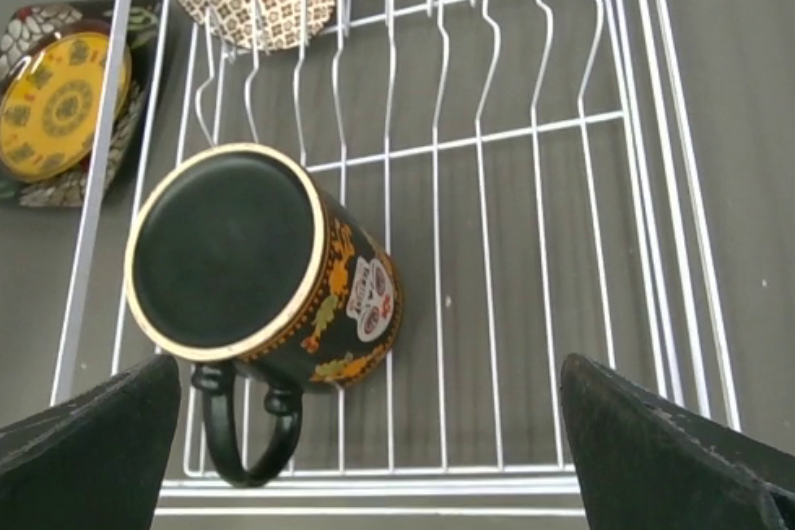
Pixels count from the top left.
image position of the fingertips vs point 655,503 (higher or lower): higher
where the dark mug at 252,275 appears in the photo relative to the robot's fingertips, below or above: above
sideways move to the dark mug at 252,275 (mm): 53 to the left
